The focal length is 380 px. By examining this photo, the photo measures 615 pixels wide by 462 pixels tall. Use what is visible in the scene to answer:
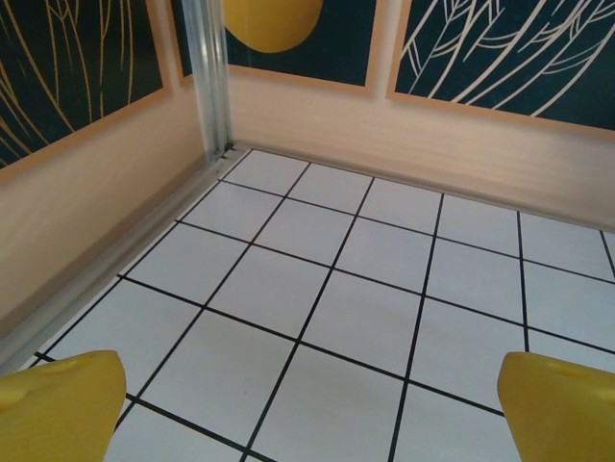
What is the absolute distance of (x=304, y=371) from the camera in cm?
32.5

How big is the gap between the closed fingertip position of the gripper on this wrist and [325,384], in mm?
242

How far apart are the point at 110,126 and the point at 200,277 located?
216mm

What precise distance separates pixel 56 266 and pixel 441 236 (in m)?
0.45

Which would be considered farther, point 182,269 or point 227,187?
point 227,187

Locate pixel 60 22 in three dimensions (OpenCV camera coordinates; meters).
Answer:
(-0.237, -0.202, 0.362)

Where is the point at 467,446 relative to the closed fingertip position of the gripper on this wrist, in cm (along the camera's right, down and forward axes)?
(12.0, 12.6, 18.9)

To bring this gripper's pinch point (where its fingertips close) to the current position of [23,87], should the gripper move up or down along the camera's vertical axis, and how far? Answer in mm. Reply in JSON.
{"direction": "up", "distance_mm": 169}

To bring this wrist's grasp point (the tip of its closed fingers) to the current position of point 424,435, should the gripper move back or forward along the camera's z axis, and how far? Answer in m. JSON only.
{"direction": "forward", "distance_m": 0.194}

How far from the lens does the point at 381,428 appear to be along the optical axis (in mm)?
291

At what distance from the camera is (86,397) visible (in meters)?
0.08

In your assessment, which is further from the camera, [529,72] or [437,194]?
[437,194]

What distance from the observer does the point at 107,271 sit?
404 mm

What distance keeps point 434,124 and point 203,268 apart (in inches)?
14.14

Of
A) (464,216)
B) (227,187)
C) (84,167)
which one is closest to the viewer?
(84,167)

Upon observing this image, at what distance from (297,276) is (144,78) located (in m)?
0.32

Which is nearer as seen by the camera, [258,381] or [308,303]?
[258,381]

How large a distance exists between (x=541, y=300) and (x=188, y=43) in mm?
551

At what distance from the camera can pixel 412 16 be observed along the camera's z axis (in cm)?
45.7

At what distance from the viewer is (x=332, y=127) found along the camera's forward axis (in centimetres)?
57.7

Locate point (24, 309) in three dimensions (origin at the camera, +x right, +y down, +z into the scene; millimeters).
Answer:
(-297, 80, 397)

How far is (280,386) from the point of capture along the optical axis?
1.030 ft

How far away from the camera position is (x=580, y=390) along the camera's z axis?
71 mm

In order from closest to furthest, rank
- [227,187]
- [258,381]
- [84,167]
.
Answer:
1. [258,381]
2. [84,167]
3. [227,187]

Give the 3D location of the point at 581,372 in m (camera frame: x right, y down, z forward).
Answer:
(0.057, 0.029, 0.078)

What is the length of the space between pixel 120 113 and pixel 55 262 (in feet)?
0.62

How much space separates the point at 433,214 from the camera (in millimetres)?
498
